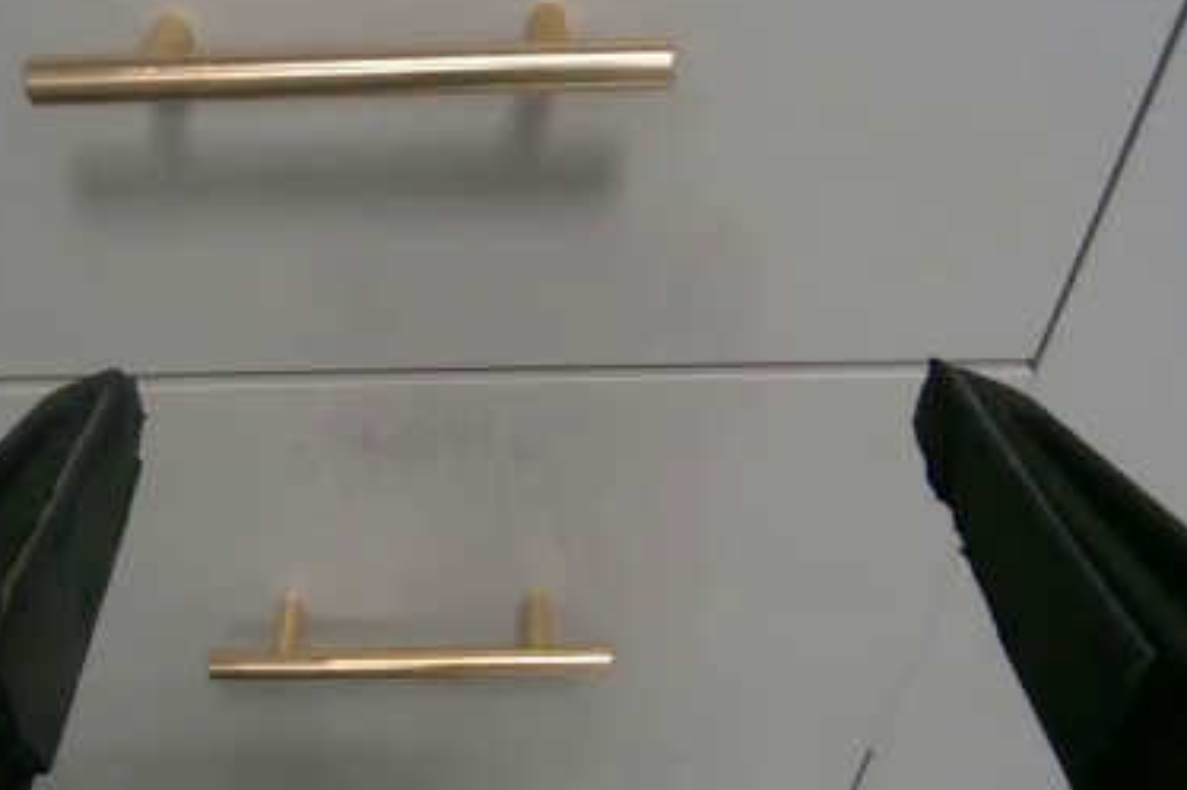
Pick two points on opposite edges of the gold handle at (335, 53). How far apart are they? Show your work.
True size ≈ 13.8 cm
Edges: (26, 62), (670, 44)
Size in pixels = √((670 − 26)² + (62 − 44)²) = 644 px
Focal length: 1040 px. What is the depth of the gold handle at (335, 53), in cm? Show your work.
Distance from the camera = focal length × true size / size in pixels = 1040 × 13.8 / 644 = 22.3 cm
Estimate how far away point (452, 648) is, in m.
0.416
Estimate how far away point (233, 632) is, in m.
0.408
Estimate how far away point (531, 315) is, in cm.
30.4
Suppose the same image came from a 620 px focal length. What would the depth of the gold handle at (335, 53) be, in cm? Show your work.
Distance from the camera = focal length × true size / size in pixels = 620 × 13.8 / 644 = 13.3 cm
